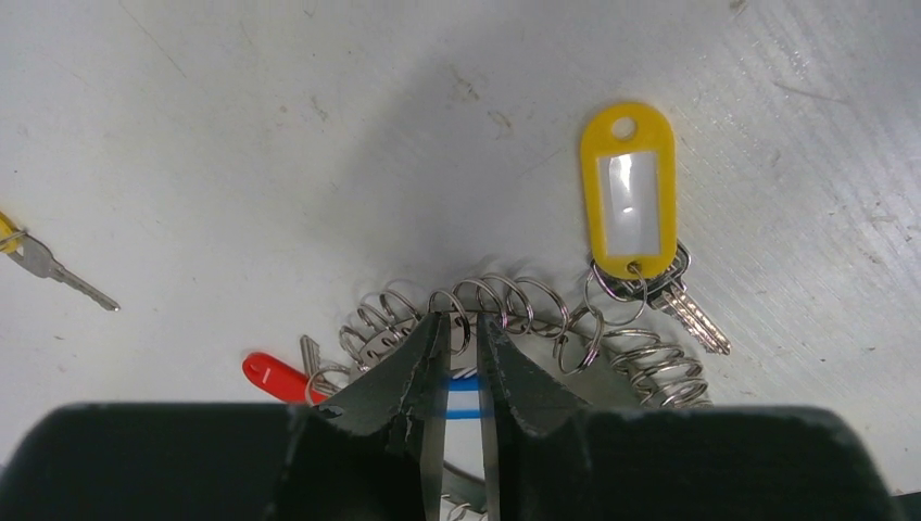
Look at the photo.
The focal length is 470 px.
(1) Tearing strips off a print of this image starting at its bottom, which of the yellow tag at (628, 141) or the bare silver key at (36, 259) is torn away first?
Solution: The bare silver key.
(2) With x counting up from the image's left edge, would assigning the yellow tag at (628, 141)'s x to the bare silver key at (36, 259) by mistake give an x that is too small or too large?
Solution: Too large.
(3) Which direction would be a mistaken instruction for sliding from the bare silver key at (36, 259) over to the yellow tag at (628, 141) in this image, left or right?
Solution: Left.
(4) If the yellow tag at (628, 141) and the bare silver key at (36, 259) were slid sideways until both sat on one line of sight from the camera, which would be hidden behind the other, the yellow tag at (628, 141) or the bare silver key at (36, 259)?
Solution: The bare silver key.
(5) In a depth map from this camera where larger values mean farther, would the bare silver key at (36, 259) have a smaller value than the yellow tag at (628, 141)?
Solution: No.
